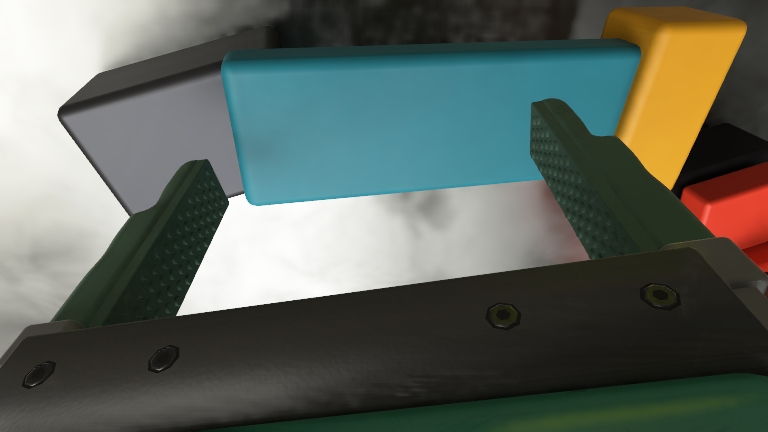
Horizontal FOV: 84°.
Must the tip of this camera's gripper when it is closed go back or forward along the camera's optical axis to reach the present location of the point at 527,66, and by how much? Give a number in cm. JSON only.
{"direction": "forward", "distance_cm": 2.6}

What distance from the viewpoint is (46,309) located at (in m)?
0.296

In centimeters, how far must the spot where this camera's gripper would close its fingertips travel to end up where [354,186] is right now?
4.3

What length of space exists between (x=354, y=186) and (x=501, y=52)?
0.272ft

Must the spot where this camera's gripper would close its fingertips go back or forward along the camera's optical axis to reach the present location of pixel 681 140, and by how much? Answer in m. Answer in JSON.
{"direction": "forward", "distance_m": 0.056}

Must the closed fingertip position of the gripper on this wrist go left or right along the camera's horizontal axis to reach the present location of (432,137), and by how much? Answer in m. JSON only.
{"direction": "right", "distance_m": 0.026}

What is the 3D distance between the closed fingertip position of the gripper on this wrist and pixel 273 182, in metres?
0.053

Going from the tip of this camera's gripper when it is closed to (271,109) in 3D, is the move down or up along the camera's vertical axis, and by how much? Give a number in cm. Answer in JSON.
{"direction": "up", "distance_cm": 2.0}

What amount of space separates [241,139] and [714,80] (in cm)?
20.7

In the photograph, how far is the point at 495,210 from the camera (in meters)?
0.328

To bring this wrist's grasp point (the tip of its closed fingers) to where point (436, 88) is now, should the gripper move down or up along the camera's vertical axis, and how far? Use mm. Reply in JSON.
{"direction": "up", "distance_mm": 31}

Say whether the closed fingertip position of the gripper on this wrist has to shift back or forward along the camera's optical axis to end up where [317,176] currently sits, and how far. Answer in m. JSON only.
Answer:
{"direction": "forward", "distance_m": 0.035}

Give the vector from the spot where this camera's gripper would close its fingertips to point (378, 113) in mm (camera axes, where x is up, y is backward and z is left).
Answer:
(21, -24, -3)

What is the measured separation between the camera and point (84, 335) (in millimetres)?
72

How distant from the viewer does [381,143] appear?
18.3 cm

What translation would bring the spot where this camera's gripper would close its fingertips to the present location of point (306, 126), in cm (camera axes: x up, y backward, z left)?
(1.5, -2.1, 2.6)

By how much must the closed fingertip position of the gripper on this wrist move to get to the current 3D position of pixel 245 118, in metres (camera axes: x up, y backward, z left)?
(0.016, -0.014, 0.048)

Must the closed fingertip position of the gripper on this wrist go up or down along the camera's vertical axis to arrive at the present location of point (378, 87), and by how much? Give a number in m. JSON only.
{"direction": "up", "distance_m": 0.030}

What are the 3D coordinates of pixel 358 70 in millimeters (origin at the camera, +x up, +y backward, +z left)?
(56, -164, 10)

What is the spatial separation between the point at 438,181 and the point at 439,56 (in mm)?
56
